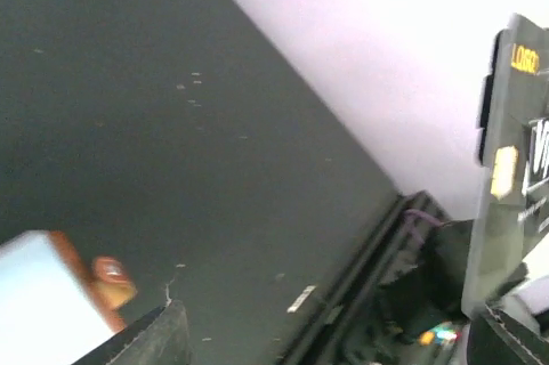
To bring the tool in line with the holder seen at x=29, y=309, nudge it left.
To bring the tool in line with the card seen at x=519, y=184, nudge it right.
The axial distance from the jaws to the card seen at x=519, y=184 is 2.4 cm.
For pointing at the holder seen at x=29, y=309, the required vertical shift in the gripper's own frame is down.
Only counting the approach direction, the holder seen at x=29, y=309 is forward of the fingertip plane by 10.8 cm.
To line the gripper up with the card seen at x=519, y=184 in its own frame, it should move 4.5 cm to the right and 2.3 cm up.
